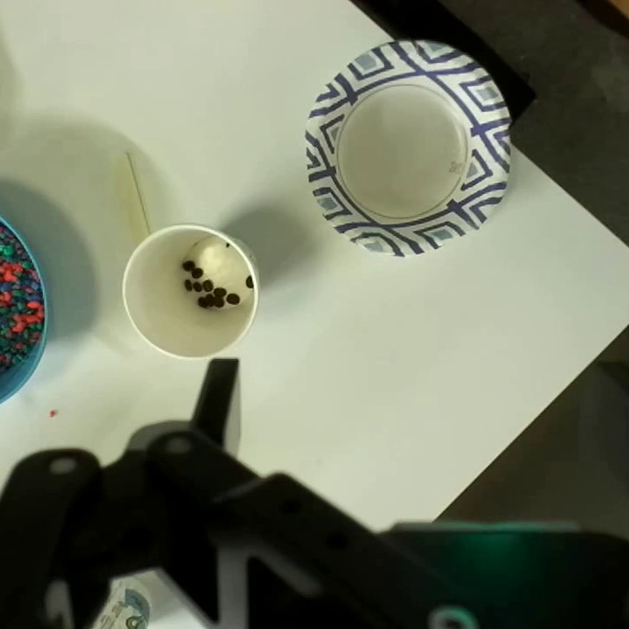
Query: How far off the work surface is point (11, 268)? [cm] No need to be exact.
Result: 3
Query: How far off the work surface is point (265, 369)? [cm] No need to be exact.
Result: 0
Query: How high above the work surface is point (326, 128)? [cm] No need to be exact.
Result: 3
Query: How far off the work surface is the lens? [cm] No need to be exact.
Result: 51
